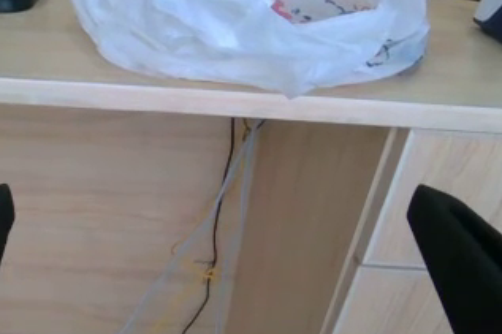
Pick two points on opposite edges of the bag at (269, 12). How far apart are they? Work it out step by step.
Real size: about 27.1 cm
Endpoints: (76, 12), (426, 12)
Size in pixels = 426 - 76 = 350 px
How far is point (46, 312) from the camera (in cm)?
121.1
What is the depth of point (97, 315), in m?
1.204
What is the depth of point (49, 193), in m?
0.996
